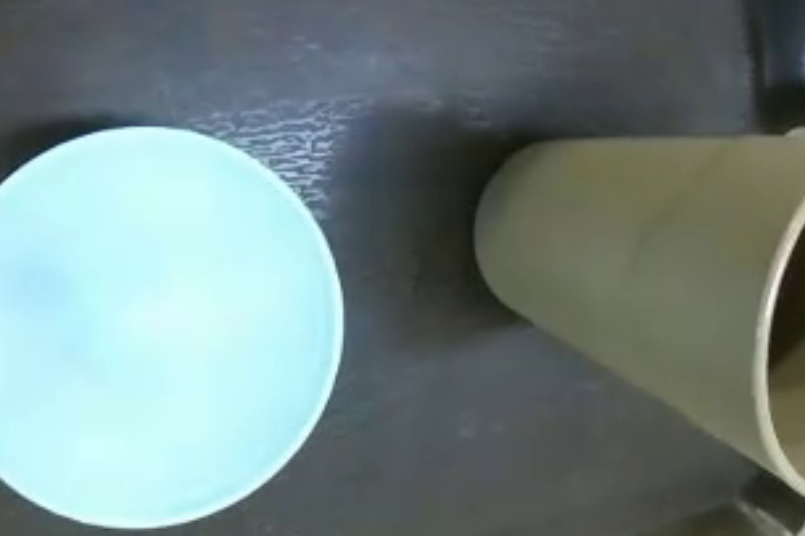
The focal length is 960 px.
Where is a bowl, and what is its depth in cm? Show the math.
Position in the image: (141, 323)
Opposite edges: (138, 128), (138, 529)
Apparent size = 529 - 128 = 401 px
Real size ≈ 11.4 cm
Depth = focal length × real size / apparent size = 960 × 11.4 / 401 = 27.3 cm
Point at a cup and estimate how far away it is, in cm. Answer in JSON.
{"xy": [742, 315], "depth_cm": 18.4}
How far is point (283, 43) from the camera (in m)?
0.301
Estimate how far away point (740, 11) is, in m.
0.340
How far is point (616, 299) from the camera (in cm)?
23.8
